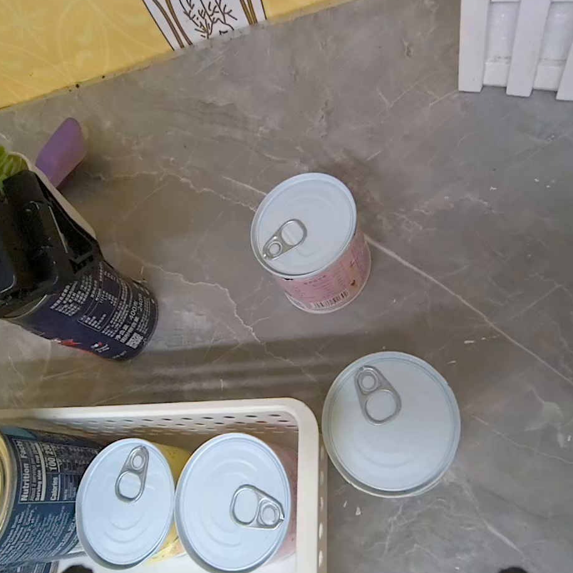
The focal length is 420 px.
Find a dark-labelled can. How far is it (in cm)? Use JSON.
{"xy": [103, 312], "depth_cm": 31.5}
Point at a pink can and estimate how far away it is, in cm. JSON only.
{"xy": [307, 241], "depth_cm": 28.8}
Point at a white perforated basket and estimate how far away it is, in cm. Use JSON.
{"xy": [314, 556], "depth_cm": 20.9}
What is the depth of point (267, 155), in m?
0.40
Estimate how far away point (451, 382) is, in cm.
29.2
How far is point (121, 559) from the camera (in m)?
0.26
